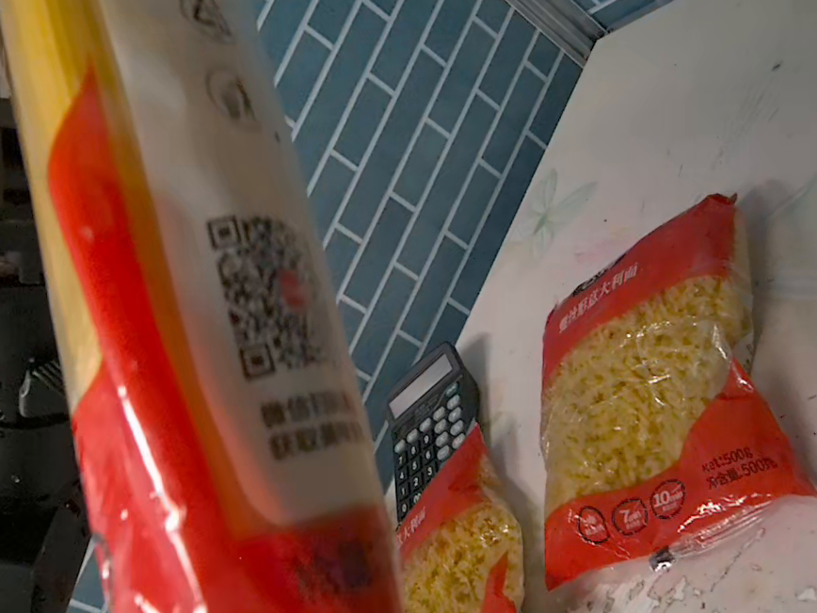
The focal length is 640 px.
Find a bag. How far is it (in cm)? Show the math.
Position in the image: (669, 458)
Edges: (607, 268), (685, 552)
Apparent size = √((685 − 607)² + (552 − 268)²) = 295 px
Real size ≈ 18.0 cm
Distance = focal length × real size ÷ apparent size = 640 × 18.0 ÷ 295 = 39.1 cm
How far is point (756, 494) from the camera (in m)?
0.316
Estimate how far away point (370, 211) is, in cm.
72.3
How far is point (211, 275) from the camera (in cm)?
7.9
